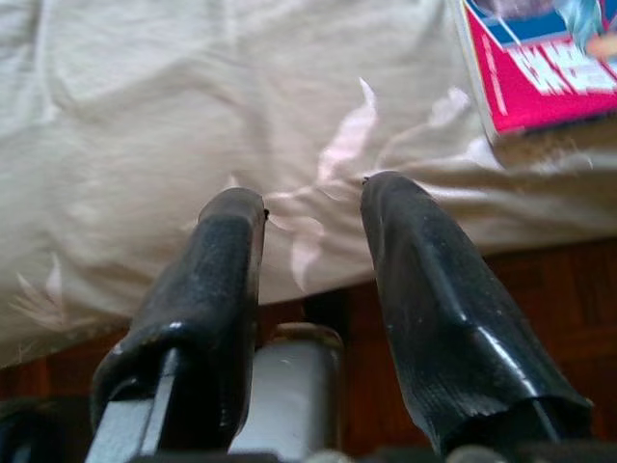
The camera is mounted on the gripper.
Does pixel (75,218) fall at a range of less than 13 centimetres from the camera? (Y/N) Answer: N
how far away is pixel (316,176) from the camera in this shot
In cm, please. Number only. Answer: 24.5
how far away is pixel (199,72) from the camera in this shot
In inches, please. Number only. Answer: 10.0
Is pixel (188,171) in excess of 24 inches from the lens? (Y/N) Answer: N
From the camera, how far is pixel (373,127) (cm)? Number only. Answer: 23.9
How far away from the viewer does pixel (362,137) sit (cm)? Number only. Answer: 24.0
